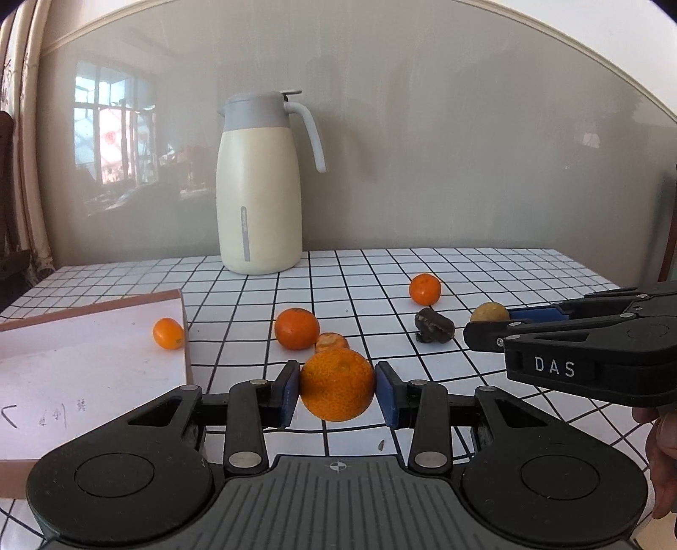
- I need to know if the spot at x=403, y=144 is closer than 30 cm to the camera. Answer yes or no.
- no
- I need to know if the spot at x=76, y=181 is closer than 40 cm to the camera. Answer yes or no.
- no
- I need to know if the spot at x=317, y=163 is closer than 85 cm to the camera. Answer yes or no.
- yes
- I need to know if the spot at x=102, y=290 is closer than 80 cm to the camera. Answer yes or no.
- yes
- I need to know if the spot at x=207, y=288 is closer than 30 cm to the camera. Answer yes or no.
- no
